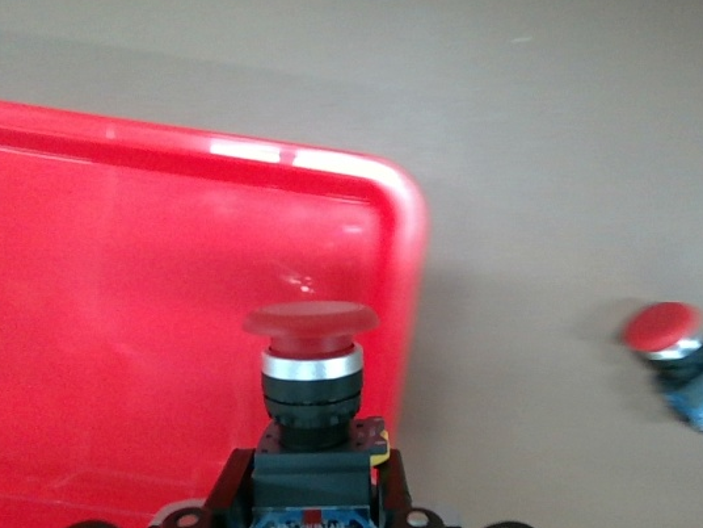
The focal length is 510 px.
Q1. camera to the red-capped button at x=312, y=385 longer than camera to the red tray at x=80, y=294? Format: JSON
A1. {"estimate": false}

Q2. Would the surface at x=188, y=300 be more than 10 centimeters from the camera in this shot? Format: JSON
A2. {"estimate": true}

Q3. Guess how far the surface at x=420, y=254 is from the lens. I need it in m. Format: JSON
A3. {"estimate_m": 0.30}

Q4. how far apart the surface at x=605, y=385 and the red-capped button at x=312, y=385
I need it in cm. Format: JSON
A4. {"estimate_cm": 25}

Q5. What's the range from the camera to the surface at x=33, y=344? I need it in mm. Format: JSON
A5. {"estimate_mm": 305}

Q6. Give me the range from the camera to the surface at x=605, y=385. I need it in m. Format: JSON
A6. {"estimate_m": 0.31}

